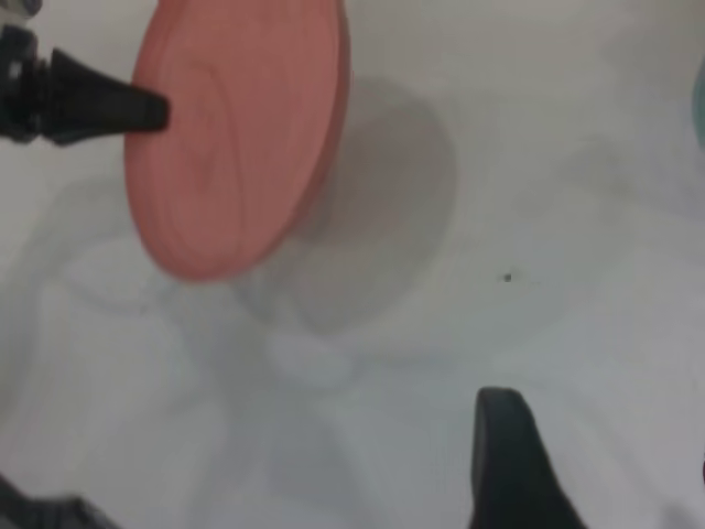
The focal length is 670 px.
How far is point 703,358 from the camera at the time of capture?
0.333 metres

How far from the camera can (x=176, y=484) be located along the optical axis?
0.449 m

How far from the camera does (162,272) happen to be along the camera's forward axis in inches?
21.11

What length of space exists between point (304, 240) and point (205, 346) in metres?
0.105

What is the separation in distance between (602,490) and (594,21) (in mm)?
295

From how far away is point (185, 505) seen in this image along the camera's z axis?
43.9 centimetres

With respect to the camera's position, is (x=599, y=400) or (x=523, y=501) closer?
(x=523, y=501)

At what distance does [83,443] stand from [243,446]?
0.479 feet

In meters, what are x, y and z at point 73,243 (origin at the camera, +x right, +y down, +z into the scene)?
(-0.245, -0.024, 0.604)

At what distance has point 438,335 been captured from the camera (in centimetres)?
40.4

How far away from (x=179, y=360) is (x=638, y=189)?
1.074 feet

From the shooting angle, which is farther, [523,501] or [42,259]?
[42,259]

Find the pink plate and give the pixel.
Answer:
[238,132]

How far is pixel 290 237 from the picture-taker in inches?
19.25

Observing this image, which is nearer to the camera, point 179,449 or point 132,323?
point 179,449

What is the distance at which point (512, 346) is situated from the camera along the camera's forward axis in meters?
0.380

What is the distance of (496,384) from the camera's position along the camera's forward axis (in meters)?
0.376

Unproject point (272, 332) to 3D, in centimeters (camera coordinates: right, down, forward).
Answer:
(-5.1, 4.3, 46.2)
